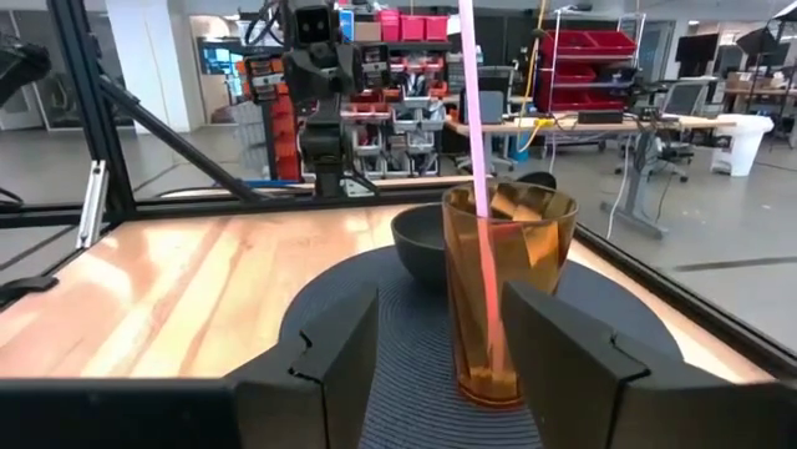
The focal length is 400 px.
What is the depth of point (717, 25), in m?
5.041
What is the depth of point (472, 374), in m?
0.305
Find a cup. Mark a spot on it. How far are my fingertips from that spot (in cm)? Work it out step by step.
Where the fingertips would meet: pixel (437, 294), depth: about 10.9 cm
Cup: pixel (527, 228), depth: about 23.7 cm
Forward = object depth - fingertip depth = 23.7 - 10.9 = 12.8 cm
Right of the fingertips: about 6.5 cm
Down from the fingertips: about -1.7 cm
Straight-line distance = sqrt(forward^2 + right^2 + down^2) = sqrt(12.8^2 + 6.5^2 + (-1.7)^2) = 14.5 cm
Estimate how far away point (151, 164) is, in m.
4.295
